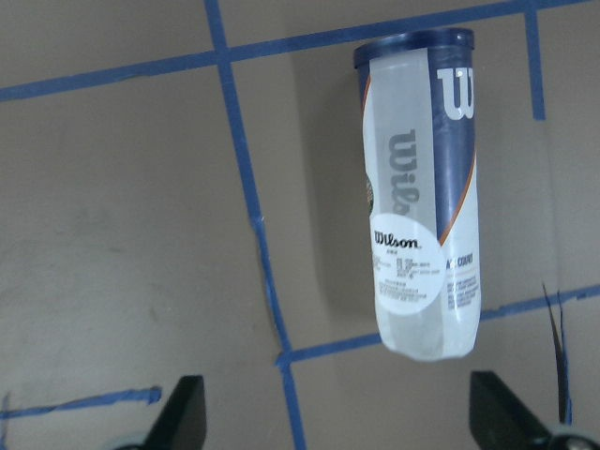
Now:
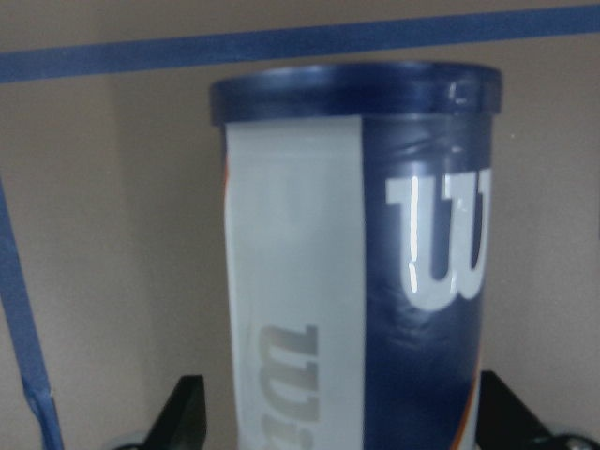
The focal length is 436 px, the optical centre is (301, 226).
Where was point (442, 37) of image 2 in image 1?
[445, 21]
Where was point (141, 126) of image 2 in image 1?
[305, 76]
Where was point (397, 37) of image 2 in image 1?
[424, 23]
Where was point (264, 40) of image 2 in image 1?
[362, 30]
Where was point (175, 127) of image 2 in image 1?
[321, 75]
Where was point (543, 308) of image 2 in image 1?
[509, 157]
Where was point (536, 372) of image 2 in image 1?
[509, 193]
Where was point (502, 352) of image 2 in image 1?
[490, 183]
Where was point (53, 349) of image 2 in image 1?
[264, 193]
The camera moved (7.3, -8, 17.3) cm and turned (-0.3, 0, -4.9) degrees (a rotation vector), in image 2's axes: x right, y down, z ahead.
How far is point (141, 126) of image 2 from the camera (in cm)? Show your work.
Same point in image 1: (305, 76)
Lens distortion: small
Without the rotation = (305, 76) rotated by (0.3, 0, 4.9) degrees = (318, 74)
Disparity in x = 318 - 141 = 177 px
Pixels from centre = 318 - 301 = 17 px
Depth = (focal length * move right - pixels from centre * move ahead) / disparity = (436 * 7.3 - 17 * 17.3) / 177 = (3182.8 - 294.1) / 177 = 2888.7 / 177 = 16.3 cm
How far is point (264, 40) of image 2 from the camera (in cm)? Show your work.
Same point in image 1: (362, 30)
Lens distortion: small
Without the rotation = (362, 30) rotated by (0.3, 0, 4.9) degrees = (379, 33)
Disparity in x = 379 - 264 = 115 px
Pixels from centre = 379 - 301 = 78 px
Depth = (focal length * move right - pixels from centre * move ahead) / disparity = (436 * 7.3 - 78 * 17.3) / 115 = (3182.8 - 1349.4) / 115 = 1833.4 / 115 = 15.9 cm
